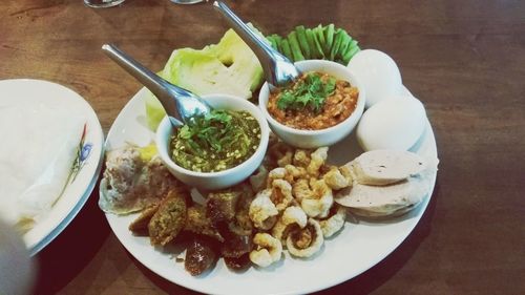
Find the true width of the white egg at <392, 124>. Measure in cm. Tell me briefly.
About 4.4 centimetres, judging by the image.
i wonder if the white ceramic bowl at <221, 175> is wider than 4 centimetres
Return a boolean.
true
